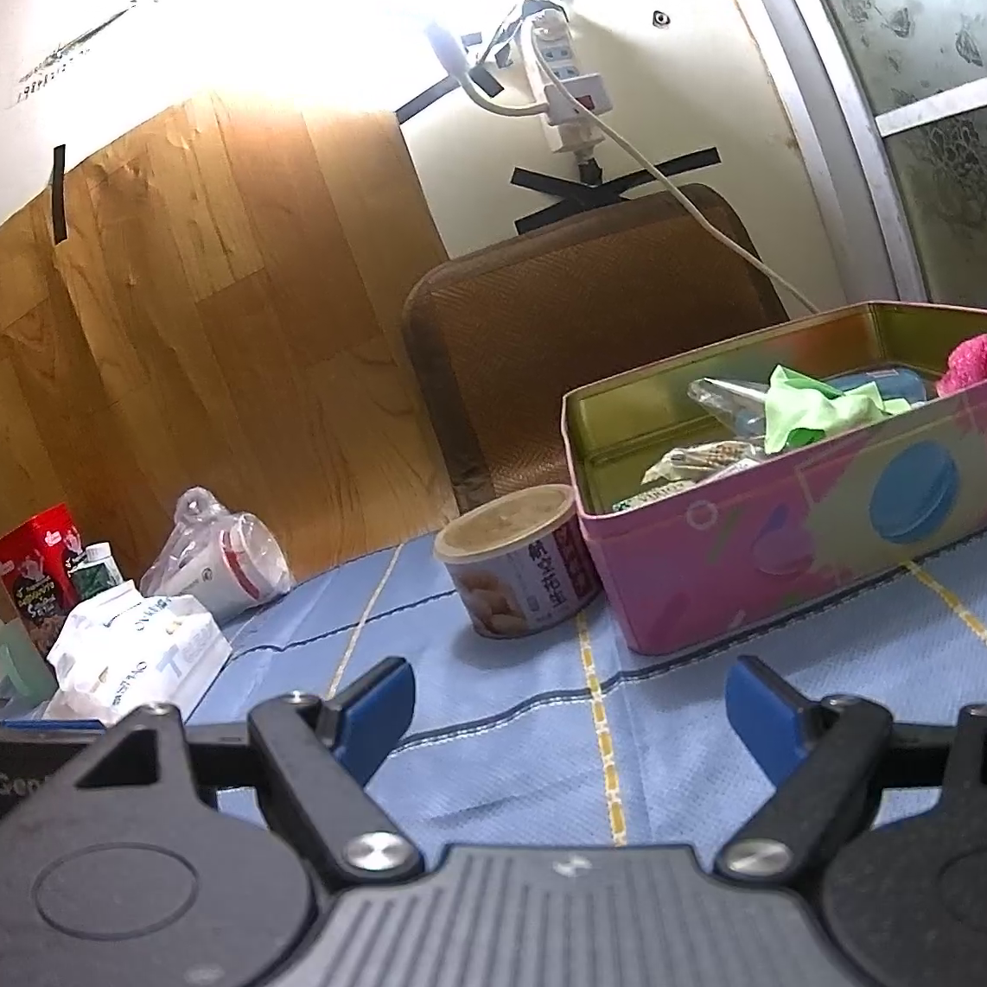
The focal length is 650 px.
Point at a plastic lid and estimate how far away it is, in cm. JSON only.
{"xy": [533, 511], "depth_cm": 34.1}
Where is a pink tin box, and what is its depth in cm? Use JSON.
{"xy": [706, 562], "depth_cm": 26.0}
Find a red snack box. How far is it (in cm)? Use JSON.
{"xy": [34, 562], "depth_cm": 47.2}
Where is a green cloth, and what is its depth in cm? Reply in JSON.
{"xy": [807, 410], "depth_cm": 31.0}
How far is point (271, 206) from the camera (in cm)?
52.3
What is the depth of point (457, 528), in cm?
35.9
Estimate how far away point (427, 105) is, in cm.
52.0
